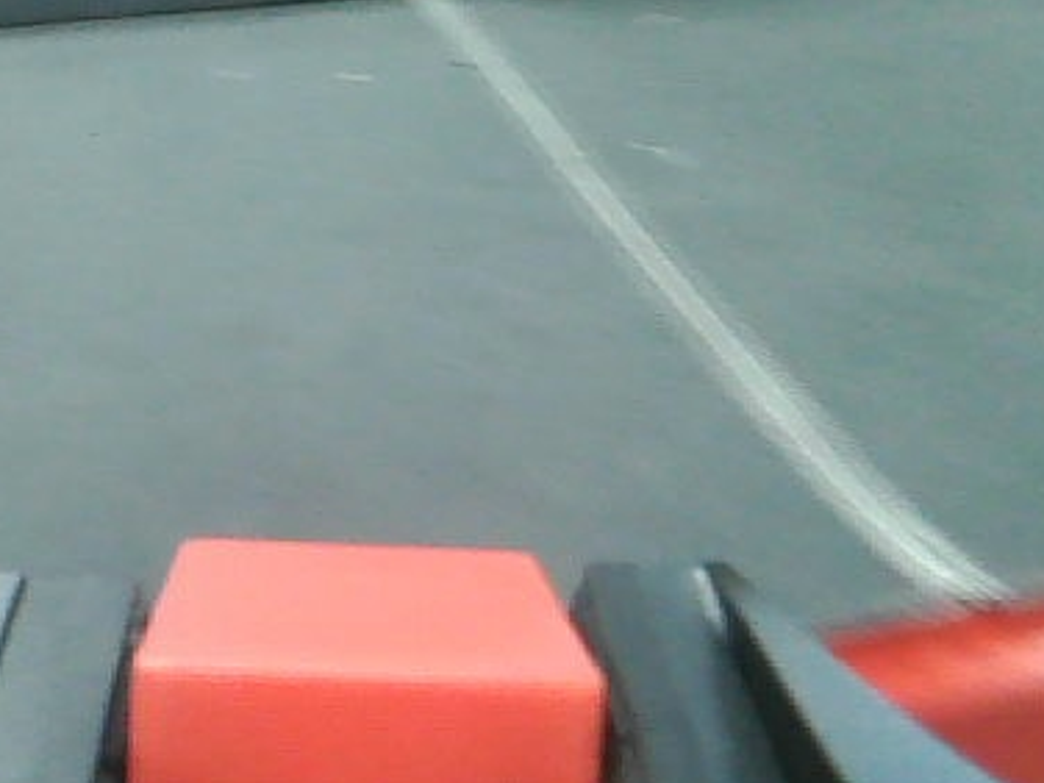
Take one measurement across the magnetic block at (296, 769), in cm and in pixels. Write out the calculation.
True size ≈ 3.1 cm
Edge pixels: (129, 769), (601, 769)
Size in pixels = 601 - 129 = 472 px
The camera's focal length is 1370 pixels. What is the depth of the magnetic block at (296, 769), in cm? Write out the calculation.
Distance = focal length · true size / size in pixels = 1370 · 3.1 / 472 = 9.0 cm
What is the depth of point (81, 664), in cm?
9.4
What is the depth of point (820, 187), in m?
0.817
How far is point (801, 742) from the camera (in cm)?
8.6
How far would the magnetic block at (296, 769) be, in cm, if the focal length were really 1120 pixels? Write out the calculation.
Distance = focal length · true size / size in pixels = 1120 · 3.1 / 472 = 7.4 cm
